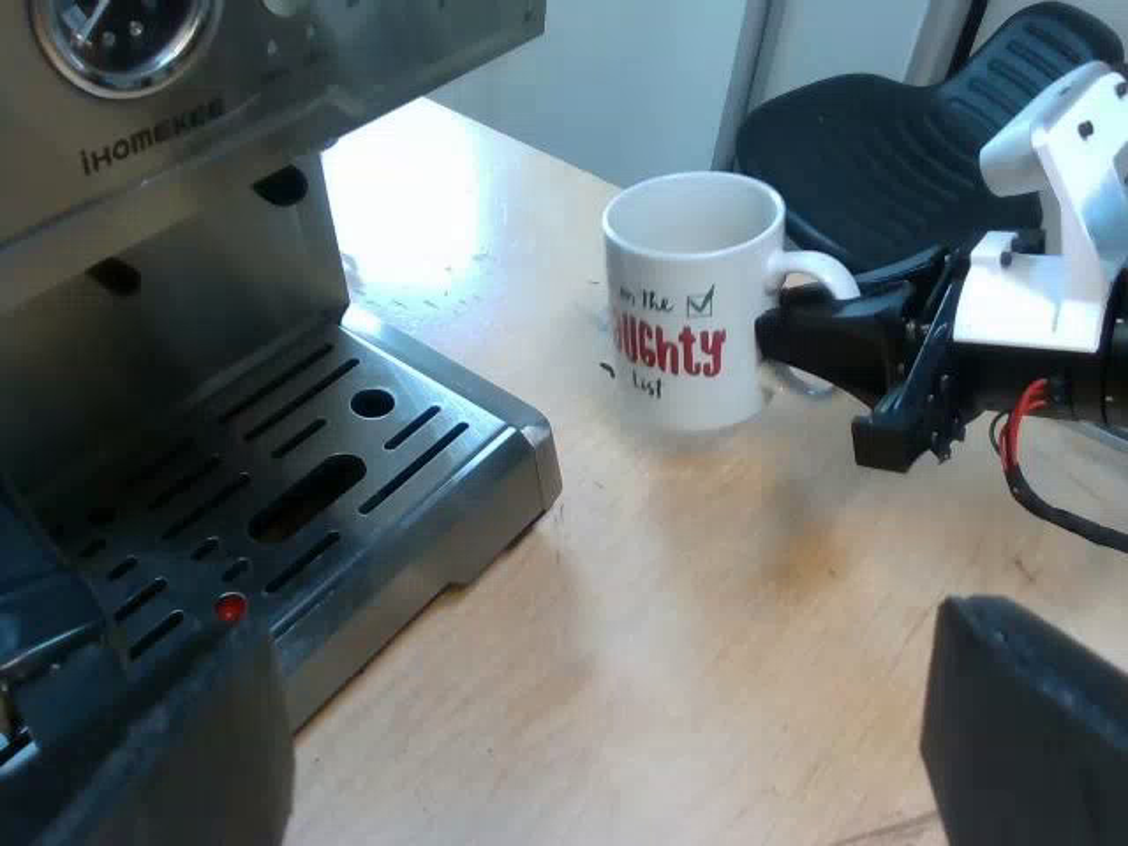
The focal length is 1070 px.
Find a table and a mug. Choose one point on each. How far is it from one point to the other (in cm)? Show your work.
Table: pixel (705, 617), depth: about 46.9 cm
Mug: pixel (690, 300), depth: about 44.7 cm
Offset across the image: about 13.7 cm
Depth offset = 46.9 - 44.7 = 2.2 cm
Total distance = sqrt(offset across the image^2 + depth offset^2) = sqrt(13.7^2 + 2.2^2) = 13.9 cm
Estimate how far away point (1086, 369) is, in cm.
37.3
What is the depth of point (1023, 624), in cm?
10.7
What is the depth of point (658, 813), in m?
0.403
